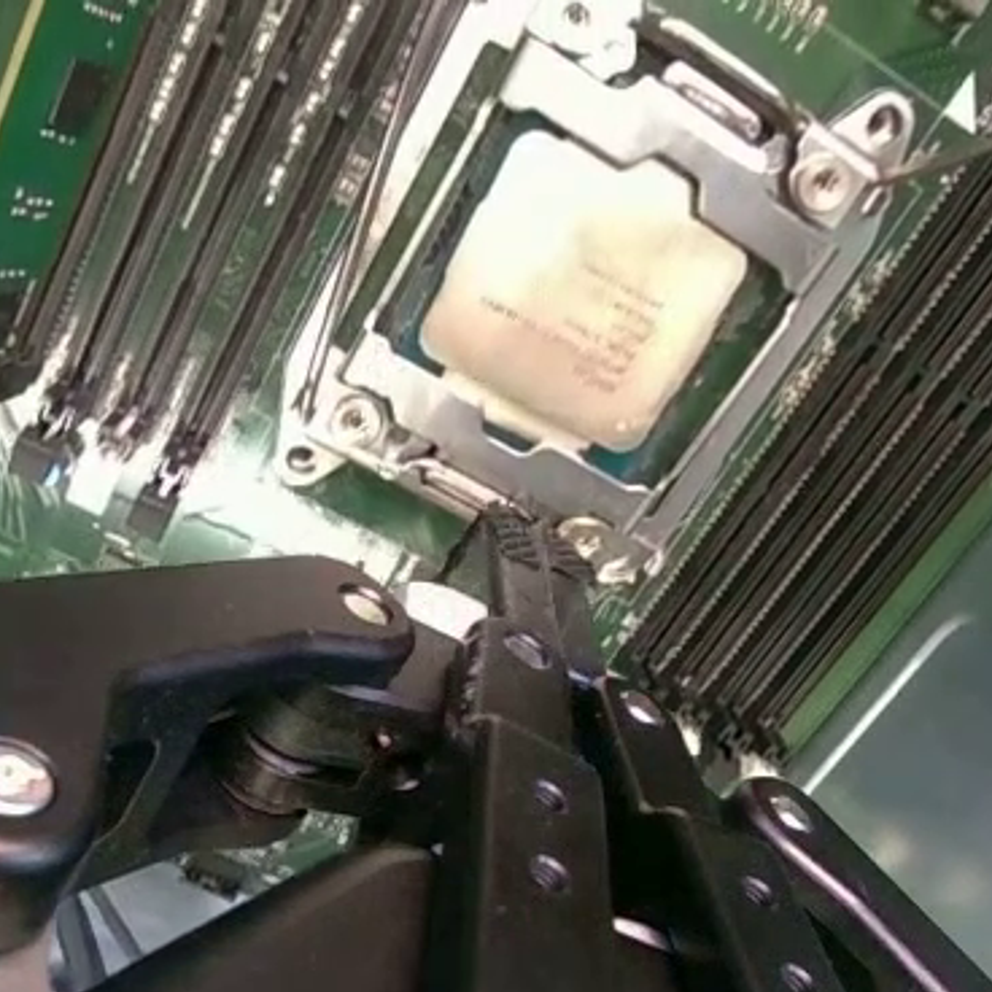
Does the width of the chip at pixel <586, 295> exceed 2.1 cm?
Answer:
Yes
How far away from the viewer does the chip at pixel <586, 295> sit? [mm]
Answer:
Around 172 mm
